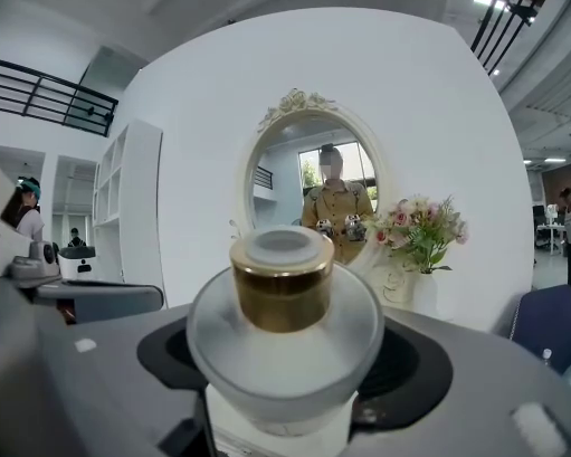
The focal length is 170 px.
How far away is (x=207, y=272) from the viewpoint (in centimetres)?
72.4

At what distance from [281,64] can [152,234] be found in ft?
3.831

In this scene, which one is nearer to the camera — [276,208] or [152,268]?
[276,208]

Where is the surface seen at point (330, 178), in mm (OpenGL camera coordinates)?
(143, 160, -513)

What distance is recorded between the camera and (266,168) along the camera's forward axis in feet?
1.974

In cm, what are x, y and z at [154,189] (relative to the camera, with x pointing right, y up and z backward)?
(-86.6, 25.1, -93.8)

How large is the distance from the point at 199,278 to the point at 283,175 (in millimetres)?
622

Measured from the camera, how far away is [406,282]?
403mm

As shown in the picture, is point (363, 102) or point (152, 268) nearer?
point (363, 102)

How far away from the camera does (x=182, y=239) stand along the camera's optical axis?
0.809 m

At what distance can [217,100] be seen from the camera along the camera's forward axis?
69.6cm

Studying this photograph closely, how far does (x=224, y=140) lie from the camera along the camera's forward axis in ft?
2.184

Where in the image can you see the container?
[285,316]

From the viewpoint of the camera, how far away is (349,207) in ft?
1.604

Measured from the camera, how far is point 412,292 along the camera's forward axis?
1.290 feet

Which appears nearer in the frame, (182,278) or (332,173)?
(332,173)

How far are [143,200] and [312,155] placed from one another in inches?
40.74

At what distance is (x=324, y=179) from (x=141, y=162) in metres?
1.132
